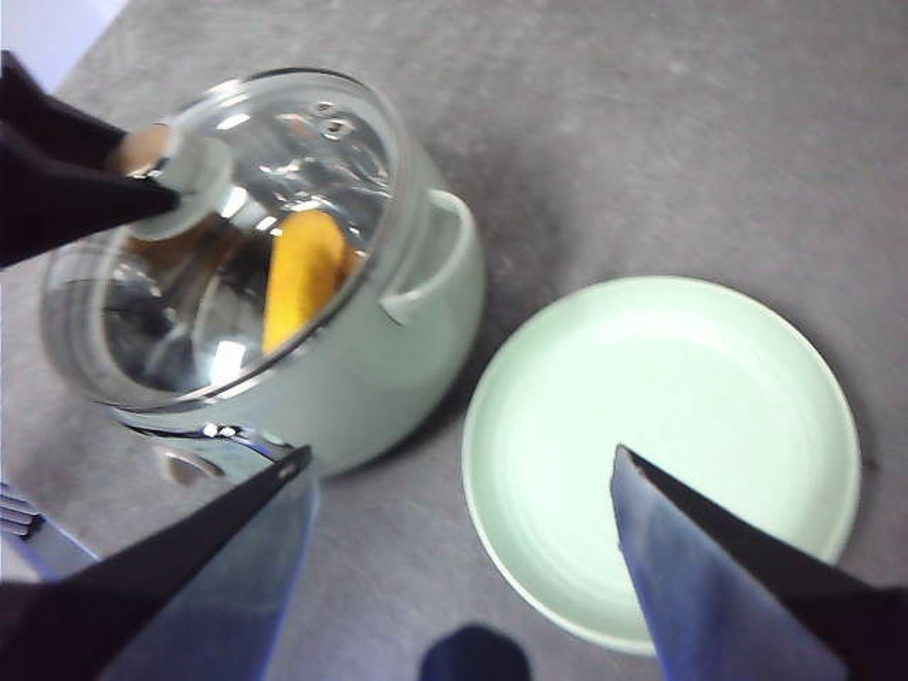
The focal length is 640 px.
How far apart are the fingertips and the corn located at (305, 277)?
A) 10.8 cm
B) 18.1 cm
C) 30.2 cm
C
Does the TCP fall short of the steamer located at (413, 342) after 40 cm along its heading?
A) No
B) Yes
A
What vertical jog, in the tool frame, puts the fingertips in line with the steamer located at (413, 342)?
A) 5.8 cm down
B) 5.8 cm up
A
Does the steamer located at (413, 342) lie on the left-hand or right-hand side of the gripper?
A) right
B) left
B
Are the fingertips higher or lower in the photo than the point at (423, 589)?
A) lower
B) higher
B
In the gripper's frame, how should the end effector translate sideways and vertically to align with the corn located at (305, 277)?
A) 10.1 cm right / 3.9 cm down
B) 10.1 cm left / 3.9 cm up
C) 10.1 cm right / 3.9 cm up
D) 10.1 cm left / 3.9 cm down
D
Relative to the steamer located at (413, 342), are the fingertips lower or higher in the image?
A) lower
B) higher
A
